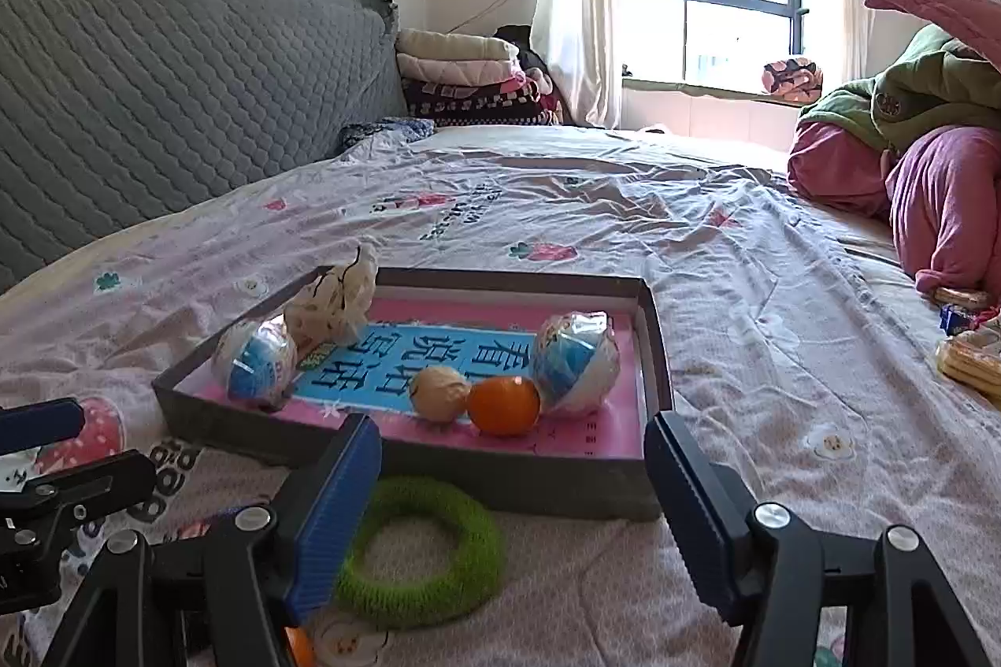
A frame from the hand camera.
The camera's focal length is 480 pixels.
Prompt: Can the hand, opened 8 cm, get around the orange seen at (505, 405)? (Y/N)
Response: Y

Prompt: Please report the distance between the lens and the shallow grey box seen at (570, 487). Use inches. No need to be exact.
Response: 8 in

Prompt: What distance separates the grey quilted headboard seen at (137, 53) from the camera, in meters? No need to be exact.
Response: 0.64 m

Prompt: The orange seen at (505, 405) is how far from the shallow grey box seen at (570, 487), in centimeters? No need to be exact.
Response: 6 cm

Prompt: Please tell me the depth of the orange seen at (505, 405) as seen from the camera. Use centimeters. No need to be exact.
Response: 24 cm

